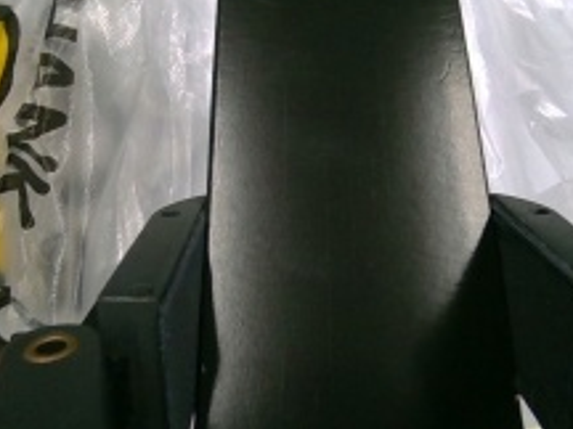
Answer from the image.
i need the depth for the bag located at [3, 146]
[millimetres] 204 mm
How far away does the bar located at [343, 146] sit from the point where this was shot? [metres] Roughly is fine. 0.09 m
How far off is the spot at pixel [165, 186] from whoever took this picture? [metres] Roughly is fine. 0.23 m
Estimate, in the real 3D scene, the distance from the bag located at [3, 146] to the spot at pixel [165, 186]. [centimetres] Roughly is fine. 6 cm
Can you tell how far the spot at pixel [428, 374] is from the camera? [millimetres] 81 mm
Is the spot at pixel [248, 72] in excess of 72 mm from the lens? Yes
